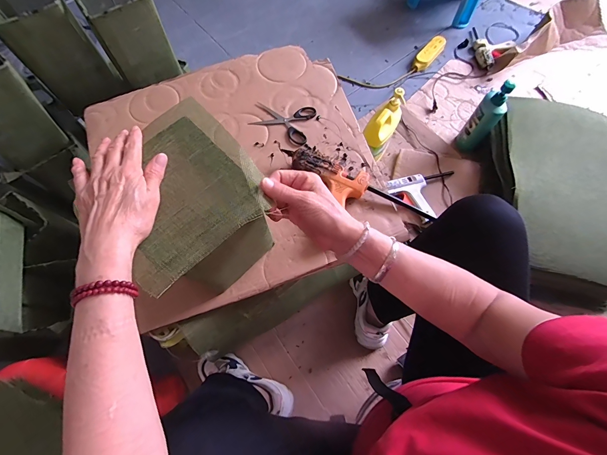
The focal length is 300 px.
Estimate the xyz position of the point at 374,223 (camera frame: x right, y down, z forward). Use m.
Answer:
(0.136, -0.007, 0.590)

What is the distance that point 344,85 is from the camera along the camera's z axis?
1179 millimetres

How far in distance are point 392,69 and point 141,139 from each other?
44.16 inches

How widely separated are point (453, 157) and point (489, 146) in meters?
0.101

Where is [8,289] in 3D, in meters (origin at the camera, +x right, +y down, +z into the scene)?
(-0.593, 0.124, 0.590)

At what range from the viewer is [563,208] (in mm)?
800

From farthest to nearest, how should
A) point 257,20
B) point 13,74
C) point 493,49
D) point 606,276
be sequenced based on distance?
point 257,20, point 493,49, point 606,276, point 13,74

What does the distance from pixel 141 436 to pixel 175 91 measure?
2.288 ft

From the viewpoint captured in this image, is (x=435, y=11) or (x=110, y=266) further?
(x=435, y=11)

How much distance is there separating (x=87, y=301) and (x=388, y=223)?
0.491 metres

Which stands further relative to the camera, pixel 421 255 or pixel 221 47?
pixel 221 47

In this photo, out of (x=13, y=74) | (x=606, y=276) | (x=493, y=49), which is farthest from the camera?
(x=493, y=49)

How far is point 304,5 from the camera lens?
137.5 cm

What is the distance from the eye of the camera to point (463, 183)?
3.174 ft

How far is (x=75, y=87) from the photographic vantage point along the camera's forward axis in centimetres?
72.8

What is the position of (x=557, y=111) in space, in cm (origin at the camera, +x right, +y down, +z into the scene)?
(78.0, -35.5, 94.6)

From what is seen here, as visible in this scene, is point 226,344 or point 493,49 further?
point 493,49

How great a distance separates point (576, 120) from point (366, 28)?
0.828 m

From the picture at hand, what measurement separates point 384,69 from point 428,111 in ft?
0.845

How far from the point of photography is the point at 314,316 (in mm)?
844

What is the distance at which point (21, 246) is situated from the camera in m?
0.650

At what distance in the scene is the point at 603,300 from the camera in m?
0.800

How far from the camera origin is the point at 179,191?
1.126ft
